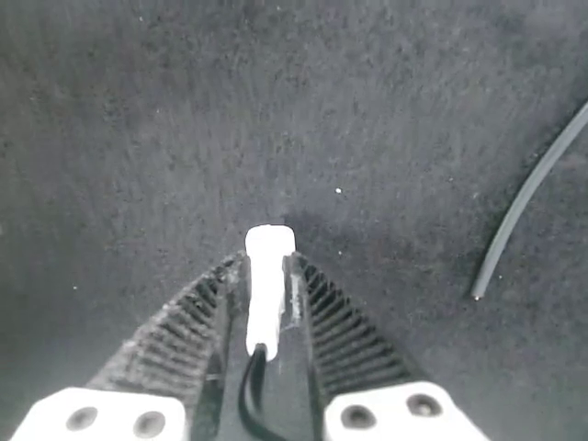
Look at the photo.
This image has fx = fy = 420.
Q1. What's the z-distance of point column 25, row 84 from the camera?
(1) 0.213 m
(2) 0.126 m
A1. 2

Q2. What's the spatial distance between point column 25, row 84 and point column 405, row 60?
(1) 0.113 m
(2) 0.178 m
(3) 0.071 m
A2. 1

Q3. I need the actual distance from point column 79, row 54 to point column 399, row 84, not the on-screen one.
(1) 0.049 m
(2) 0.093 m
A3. 2

